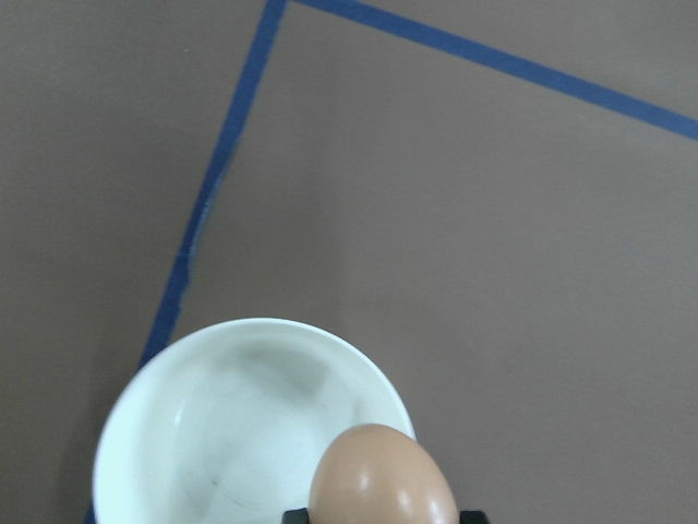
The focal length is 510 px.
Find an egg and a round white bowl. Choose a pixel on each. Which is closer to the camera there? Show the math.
Egg: pixel (376, 477), depth ≈ 15.0 cm
Round white bowl: pixel (219, 431), depth ≈ 22.0 cm
Comparison: 15.0 < 22.0
Closer: egg
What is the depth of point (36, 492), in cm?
22.9
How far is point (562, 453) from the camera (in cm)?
24.3
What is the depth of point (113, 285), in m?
0.236
